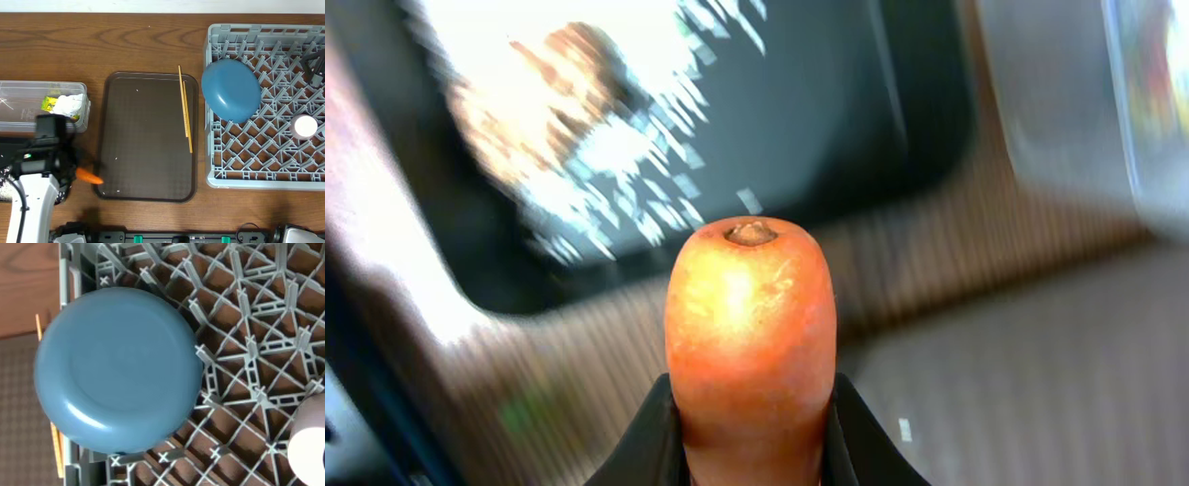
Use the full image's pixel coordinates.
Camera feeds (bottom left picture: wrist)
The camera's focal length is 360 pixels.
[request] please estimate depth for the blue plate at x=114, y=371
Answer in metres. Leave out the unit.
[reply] 0.379
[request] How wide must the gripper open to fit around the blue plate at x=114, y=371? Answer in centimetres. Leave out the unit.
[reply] 18.3
